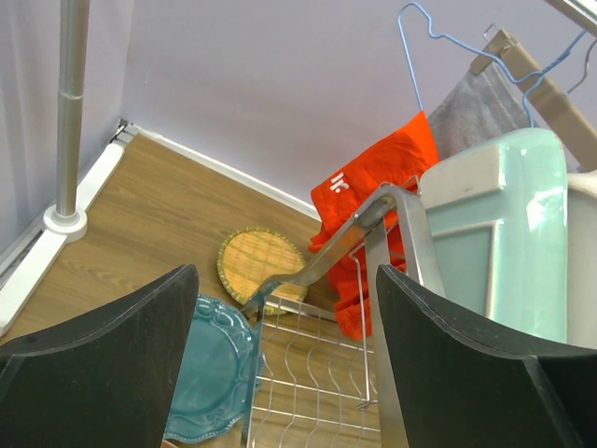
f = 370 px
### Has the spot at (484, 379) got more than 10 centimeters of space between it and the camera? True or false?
False.

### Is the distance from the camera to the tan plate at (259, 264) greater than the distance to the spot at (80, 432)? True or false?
True.

